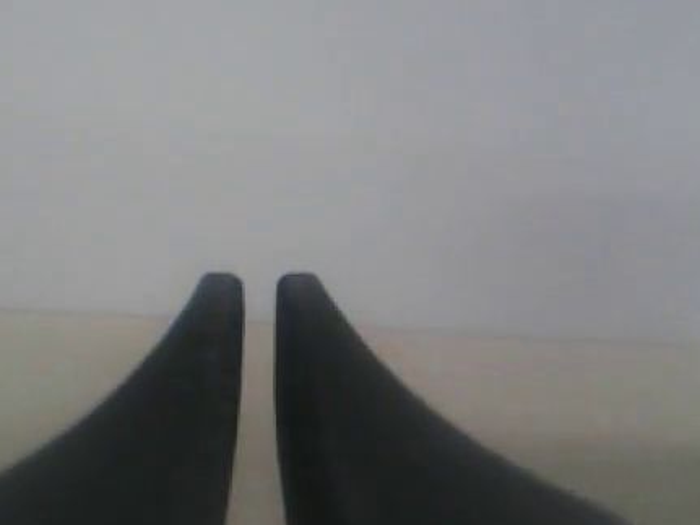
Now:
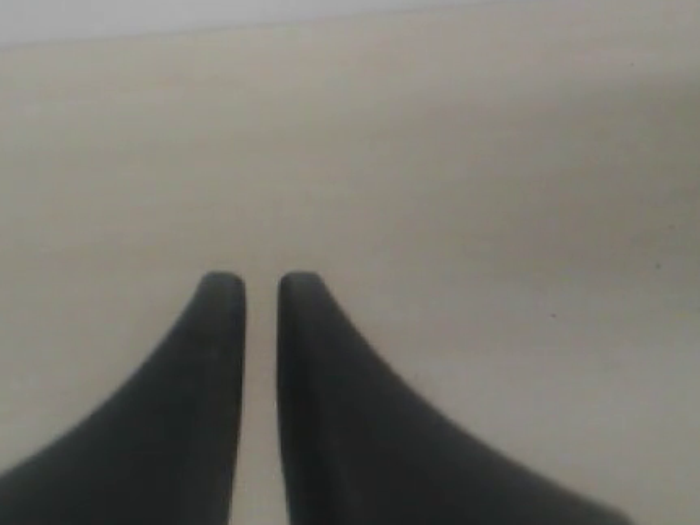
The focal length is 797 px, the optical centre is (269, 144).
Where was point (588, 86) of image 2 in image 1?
[521, 438]
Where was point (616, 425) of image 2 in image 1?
out of view
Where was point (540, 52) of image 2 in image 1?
[477, 393]
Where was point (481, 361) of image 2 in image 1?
out of view
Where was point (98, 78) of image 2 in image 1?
[49, 357]
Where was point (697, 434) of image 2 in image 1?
out of view
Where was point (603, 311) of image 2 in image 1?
out of view
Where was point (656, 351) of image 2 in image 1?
out of view
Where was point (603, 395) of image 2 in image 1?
out of view
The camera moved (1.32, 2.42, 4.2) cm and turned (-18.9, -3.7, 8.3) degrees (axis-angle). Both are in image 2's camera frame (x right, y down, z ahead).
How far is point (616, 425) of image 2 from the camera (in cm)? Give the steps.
Match in image 1: out of view, so can't triangulate
Depth by eye ≈ 32.0 cm
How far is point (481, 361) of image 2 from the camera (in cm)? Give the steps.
Match in image 1: out of view, so can't triangulate
Depth by eye ≈ 35.3 cm
